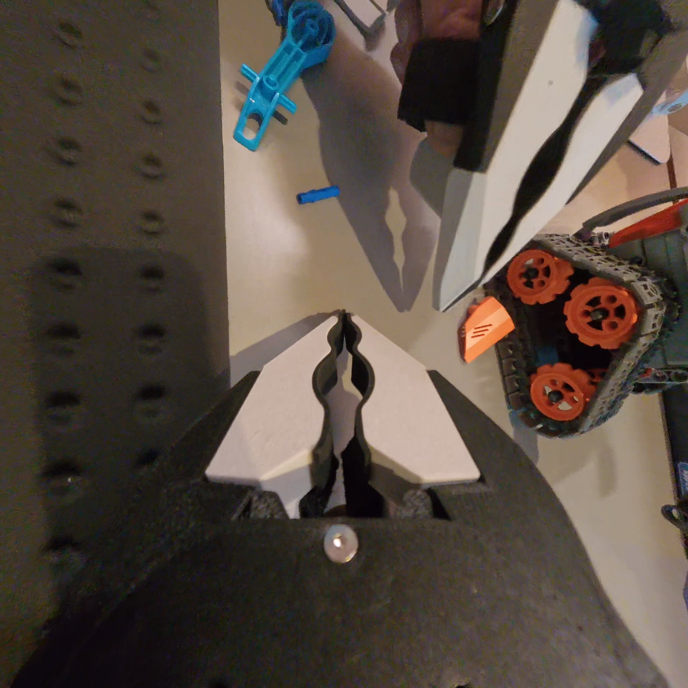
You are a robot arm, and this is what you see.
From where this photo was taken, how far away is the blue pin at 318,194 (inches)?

6.0in

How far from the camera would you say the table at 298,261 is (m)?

0.149m

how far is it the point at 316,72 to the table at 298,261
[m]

0.113m

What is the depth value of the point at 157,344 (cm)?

10.4cm

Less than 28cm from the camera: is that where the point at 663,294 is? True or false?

true

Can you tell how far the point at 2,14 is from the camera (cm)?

9.4cm

